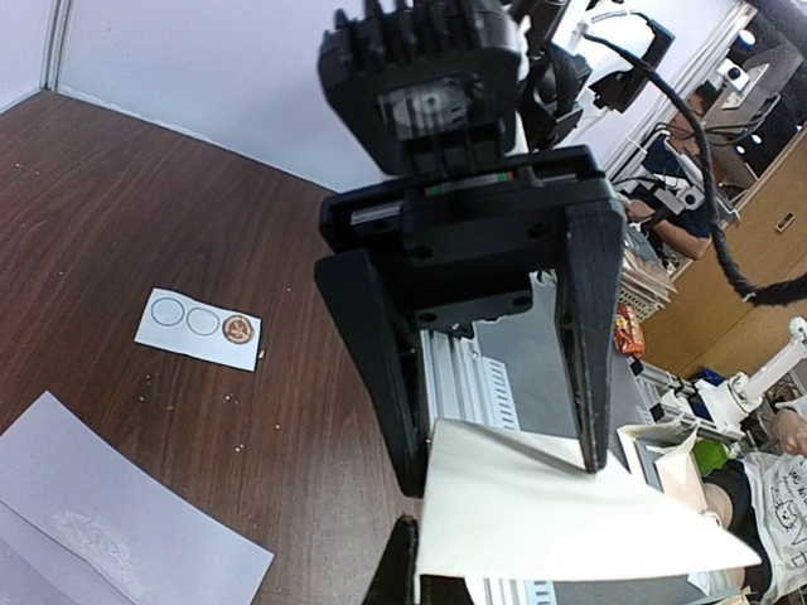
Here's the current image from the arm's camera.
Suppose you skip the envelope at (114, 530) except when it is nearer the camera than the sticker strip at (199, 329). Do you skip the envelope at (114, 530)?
no
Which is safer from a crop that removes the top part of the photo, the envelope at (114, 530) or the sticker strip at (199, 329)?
the envelope
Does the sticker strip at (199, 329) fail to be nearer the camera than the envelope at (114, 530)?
yes
